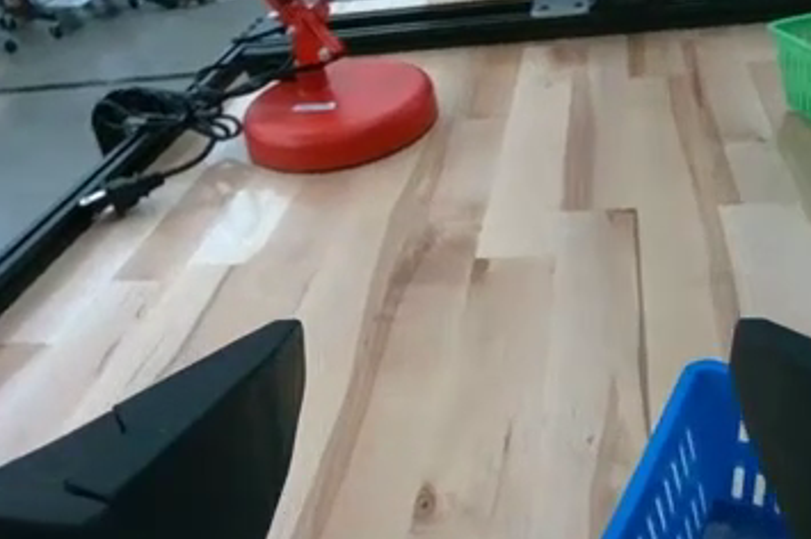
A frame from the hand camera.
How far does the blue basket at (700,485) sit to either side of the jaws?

Right: 70 mm.

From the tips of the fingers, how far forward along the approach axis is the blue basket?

101 mm.

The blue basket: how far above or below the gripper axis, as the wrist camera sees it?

Down: 110 mm.

